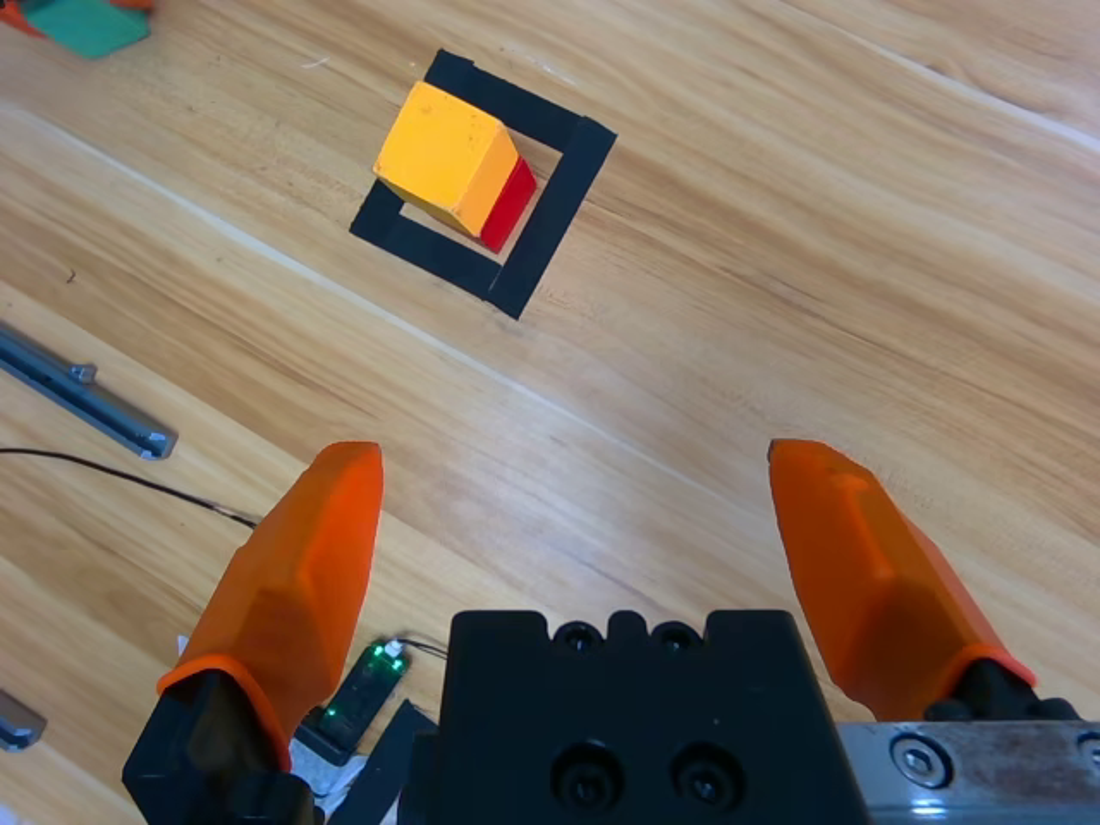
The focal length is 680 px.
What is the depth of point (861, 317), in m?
0.31
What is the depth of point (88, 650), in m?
0.38
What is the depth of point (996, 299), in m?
0.30
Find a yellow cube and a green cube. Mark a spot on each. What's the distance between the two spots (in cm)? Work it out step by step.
Yellow cube: pixel (449, 155), depth ≈ 25.9 cm
Green cube: pixel (121, 30), depth ≈ 35.6 cm
Gap in the image plane ≈ 21.9 cm
Depth gap = 35.6 - 25.9 = 9.7 cm
Distance = sqrt(gap in the image plane^2 + depth gap^2) = sqrt(21.9^2 + 9.7^2) = 24.0 cm
